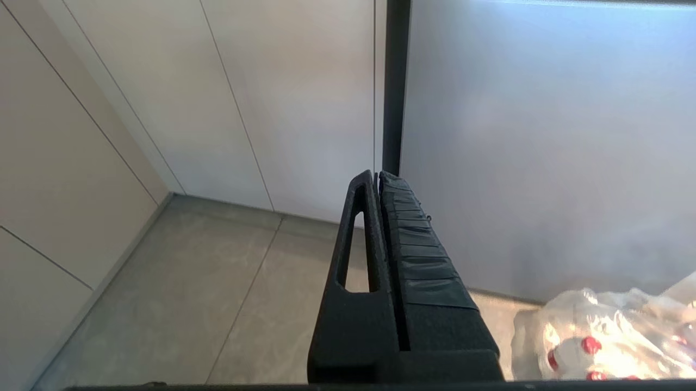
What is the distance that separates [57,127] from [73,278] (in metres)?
0.37

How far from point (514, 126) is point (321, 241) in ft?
2.21

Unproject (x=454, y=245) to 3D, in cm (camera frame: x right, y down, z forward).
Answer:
(24.5, 11.4, 81.3)

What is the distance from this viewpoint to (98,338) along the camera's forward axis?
0.92m

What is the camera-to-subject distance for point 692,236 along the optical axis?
2.028 ft

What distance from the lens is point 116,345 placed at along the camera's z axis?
2.974 feet

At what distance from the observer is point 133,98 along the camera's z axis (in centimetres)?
83.6

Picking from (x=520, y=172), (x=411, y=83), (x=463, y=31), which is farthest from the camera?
(x=520, y=172)

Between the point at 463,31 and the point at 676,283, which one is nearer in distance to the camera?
the point at 463,31

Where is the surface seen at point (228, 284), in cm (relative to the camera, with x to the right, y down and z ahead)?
(-34.7, 25.2, 100.1)

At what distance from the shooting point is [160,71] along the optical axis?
2.465ft

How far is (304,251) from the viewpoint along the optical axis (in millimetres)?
1052

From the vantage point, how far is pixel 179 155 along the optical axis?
3.148 feet

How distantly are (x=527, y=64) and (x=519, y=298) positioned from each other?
66.0 cm

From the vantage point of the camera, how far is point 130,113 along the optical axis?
876 mm

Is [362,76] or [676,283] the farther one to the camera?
[676,283]

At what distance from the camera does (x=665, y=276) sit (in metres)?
0.71

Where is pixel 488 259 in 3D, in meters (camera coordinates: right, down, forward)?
(0.328, 0.149, 0.821)

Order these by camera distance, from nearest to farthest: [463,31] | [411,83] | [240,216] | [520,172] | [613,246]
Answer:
[463,31]
[411,83]
[520,172]
[613,246]
[240,216]

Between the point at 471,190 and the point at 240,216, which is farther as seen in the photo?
the point at 240,216

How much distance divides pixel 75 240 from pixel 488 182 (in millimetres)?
962

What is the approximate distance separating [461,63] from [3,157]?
2.874 ft

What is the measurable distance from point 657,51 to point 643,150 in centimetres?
16.0
